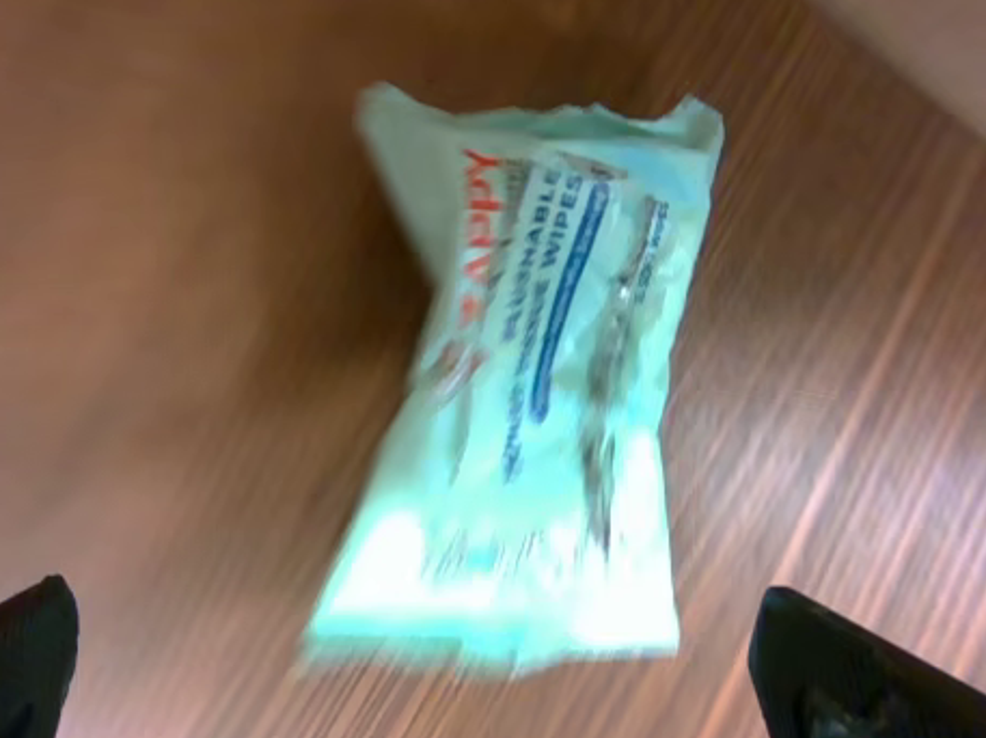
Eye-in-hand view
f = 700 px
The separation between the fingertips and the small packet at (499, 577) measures 4.9 centimeters.
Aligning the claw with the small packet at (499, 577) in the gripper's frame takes 1.7 centimeters right and 2.6 centimeters down.
